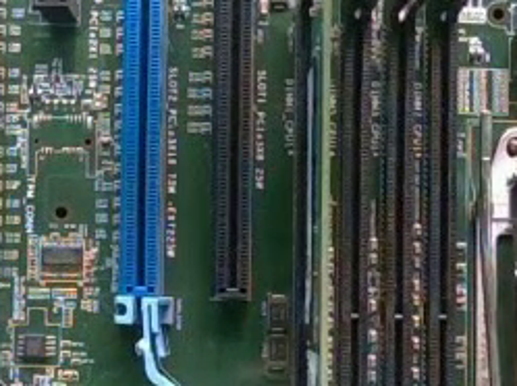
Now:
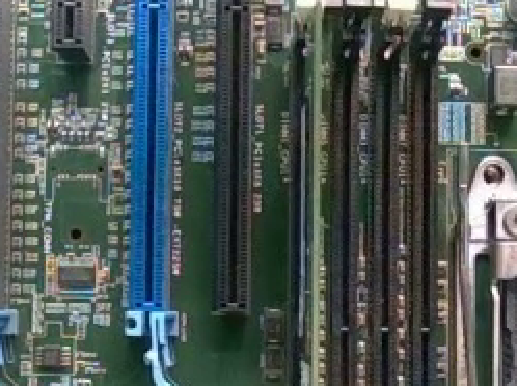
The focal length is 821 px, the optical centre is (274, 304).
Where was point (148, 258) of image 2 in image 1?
[140, 239]
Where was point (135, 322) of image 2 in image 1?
[126, 309]
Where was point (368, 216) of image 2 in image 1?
[381, 193]
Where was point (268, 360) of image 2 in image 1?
[272, 350]
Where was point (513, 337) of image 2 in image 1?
out of view
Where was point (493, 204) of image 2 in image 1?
out of view
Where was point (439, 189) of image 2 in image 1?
[458, 164]
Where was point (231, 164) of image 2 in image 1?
[231, 136]
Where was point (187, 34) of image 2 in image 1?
out of view
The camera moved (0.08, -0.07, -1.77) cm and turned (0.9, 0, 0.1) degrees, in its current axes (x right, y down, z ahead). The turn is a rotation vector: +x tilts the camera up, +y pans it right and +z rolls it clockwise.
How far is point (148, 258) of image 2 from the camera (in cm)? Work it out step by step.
In image 1: (140, 239)
Lens distortion: small
Corrected for the turn = (140, 239) rotated by (-0.9, 0, -0.1) degrees = (140, 252)
Parallax in x = 140 − 148 = -8 px, too small to triangulate
Depth ≈ 20.1 cm
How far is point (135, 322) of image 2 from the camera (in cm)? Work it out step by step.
In image 1: (126, 309)
Lens distortion: small
Corrected for the turn = (126, 309) rotated by (-0.9, 0, -0.1) degrees = (126, 322)
Parallax in x = 126 − 135 = -9 px, too small to triangulate
Depth ≈ 19.8 cm
